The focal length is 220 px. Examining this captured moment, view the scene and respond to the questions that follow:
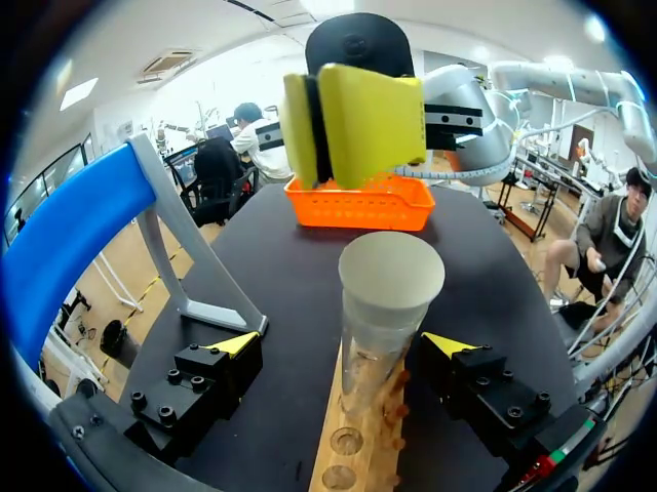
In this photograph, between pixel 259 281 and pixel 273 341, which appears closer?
pixel 273 341

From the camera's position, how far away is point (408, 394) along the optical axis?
0.20 meters

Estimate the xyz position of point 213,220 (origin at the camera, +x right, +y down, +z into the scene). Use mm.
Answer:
(-796, -226, 1203)

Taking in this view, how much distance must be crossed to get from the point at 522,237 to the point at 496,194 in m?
1.10

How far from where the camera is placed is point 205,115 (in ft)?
7.27

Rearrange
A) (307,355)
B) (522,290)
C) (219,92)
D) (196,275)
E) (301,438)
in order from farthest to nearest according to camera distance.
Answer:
(219,92), (196,275), (522,290), (307,355), (301,438)

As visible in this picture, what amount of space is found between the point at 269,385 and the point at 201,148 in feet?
4.15

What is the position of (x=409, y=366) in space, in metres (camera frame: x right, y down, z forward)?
(0.083, 0.131, 0.226)

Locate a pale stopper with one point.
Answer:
[391, 277]

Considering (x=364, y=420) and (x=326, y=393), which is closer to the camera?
(x=364, y=420)

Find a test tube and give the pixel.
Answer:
[376, 349]

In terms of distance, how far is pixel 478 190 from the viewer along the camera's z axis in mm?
1964

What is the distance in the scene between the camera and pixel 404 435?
16.2 cm

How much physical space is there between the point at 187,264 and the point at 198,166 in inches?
37.88

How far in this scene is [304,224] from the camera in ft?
1.51

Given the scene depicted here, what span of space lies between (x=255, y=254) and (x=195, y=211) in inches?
42.94

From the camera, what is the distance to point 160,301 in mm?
1256

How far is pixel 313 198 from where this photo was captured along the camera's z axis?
1.317 ft

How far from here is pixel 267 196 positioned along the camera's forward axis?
0.61m
